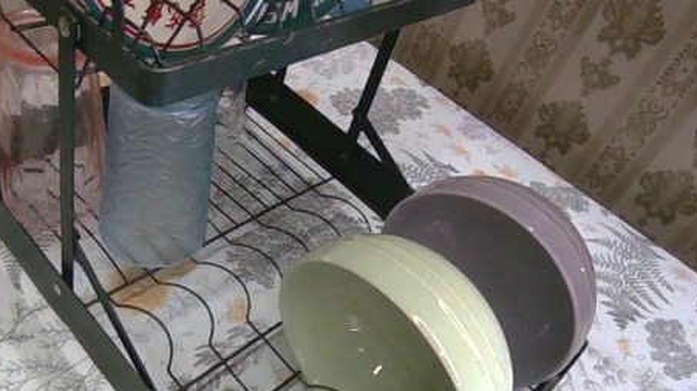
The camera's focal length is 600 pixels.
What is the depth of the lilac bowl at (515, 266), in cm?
36.9
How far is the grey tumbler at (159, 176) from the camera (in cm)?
40.2
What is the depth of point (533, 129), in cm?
75.7
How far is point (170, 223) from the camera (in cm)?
42.5
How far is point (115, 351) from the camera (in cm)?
34.7
